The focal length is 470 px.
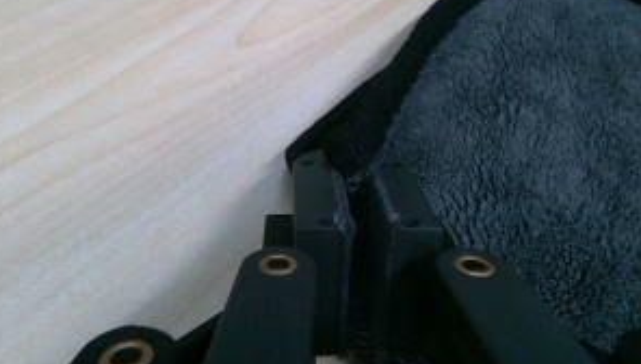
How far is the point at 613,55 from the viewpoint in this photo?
15.1 centimetres

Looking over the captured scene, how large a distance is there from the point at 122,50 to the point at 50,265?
6.4cm

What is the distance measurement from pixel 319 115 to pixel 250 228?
0.038 meters

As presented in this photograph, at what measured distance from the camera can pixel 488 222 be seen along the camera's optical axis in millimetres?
98

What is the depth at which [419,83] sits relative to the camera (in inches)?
4.91

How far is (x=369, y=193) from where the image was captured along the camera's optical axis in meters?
0.092

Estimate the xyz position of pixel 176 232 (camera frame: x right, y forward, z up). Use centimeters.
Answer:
(-3.4, 11.1, -1.2)

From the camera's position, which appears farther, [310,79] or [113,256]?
[310,79]

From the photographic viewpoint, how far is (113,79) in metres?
0.127

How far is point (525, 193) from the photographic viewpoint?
103mm

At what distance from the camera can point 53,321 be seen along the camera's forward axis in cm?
9.7

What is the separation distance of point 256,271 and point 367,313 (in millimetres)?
26

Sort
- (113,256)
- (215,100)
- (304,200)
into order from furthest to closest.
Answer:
(215,100), (113,256), (304,200)

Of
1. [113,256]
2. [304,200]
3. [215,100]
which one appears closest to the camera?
[304,200]

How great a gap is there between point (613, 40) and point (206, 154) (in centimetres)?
13.8

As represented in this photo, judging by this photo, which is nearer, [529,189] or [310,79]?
[529,189]

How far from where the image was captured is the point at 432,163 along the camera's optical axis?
4.22 inches

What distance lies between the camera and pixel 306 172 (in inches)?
3.73

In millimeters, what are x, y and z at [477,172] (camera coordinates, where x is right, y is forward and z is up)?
(35, 106, 2)

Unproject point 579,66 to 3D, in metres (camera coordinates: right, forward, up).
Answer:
(0.079, 0.143, 0.035)

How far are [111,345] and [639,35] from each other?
0.604 feet

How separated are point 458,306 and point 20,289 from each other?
0.295 feet

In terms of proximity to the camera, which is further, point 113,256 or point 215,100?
point 215,100
